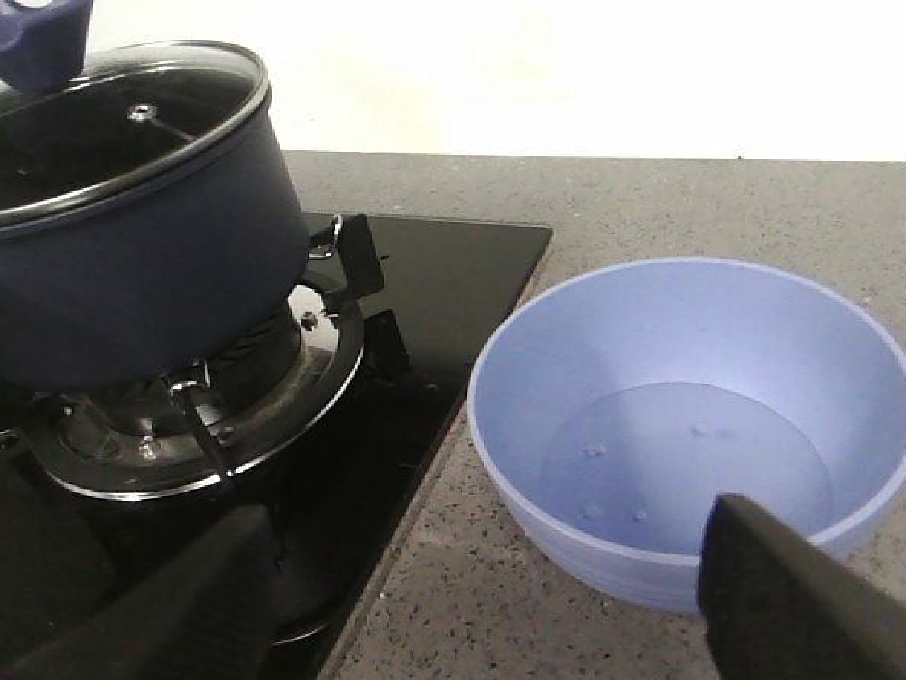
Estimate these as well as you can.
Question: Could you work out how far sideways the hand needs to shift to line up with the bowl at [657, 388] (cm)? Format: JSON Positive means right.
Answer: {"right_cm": 7.5}

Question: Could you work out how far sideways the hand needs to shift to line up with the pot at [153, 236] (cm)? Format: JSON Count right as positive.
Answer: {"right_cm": -12.5}

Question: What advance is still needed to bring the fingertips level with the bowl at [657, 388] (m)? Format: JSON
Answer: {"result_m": 0.208}

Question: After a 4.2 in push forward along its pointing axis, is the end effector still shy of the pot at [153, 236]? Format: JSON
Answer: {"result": true}

